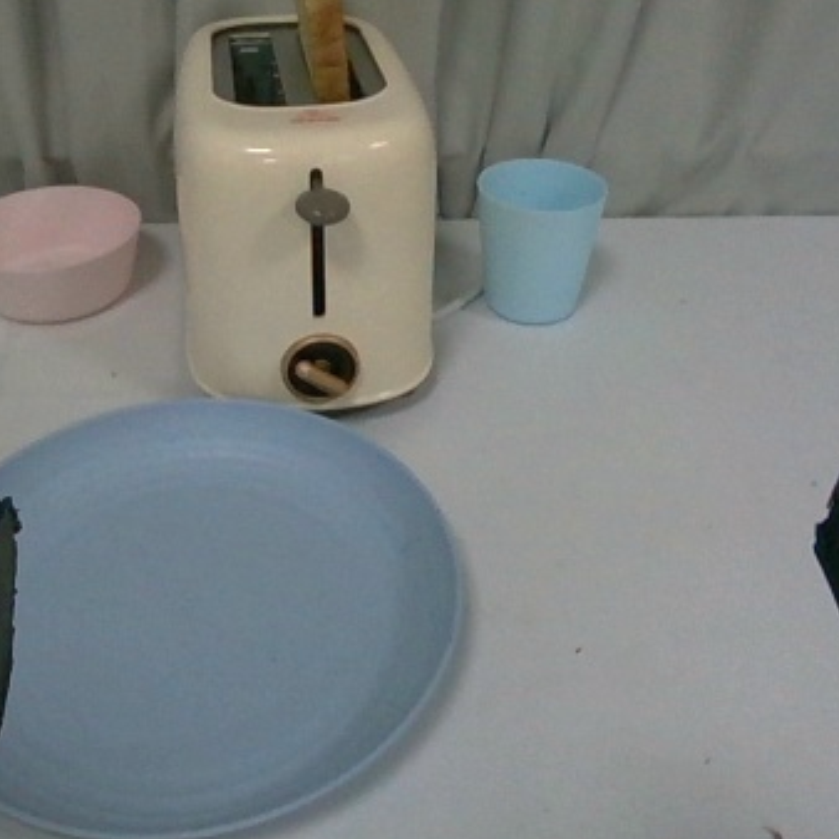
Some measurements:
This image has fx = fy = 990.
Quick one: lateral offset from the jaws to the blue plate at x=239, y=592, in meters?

0.034 m left, roughly.

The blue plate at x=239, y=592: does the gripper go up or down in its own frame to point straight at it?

For pointing at the blue plate at x=239, y=592, the required vertical shift in the gripper's frame is down.

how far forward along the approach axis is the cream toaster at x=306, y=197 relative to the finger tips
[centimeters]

I'd say 33.7 cm.

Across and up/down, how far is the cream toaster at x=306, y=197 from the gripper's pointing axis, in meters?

The gripper should go 0.006 m left and 0.124 m down.

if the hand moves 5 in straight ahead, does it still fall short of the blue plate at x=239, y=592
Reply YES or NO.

YES

